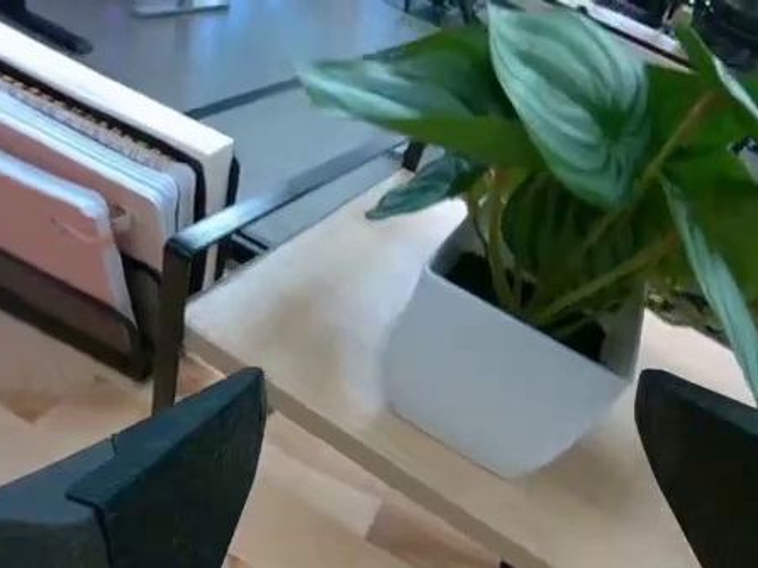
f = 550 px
**The white ribbed pot located at 494,389 stays put; if you carried the plant located at 618,204 there, would you move it right or left across the image?**
Left

**Judging by the image, which way, down or up, should the white ribbed pot located at 494,389 go to reach the plant located at 618,204?**
Up

**Would going 2 centimeters forward leave the gripper's fingertips short of the plant located at 618,204? Write 1 for yes and 0 for no.**
1

